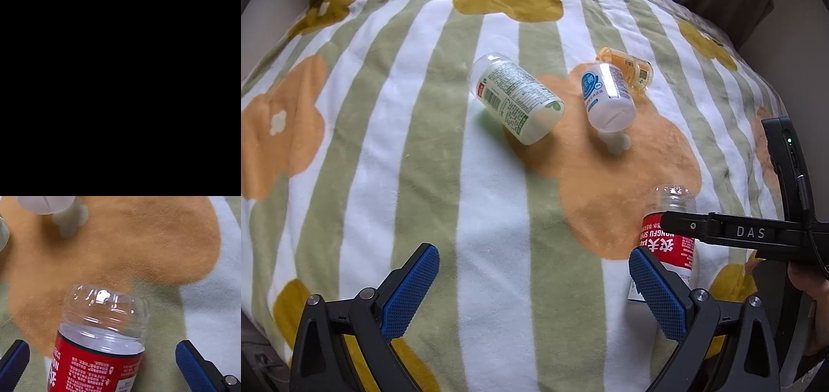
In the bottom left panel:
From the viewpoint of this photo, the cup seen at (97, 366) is 95 millimeters away.
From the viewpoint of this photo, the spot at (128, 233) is 146 millimeters away.
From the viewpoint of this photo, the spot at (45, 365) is 164 millimeters away.
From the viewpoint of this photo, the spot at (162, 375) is 137 millimeters away.
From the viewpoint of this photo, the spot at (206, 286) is 129 millimeters away.
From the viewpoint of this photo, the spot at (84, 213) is 160 millimeters away.
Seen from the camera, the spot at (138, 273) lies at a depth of 144 millimeters.
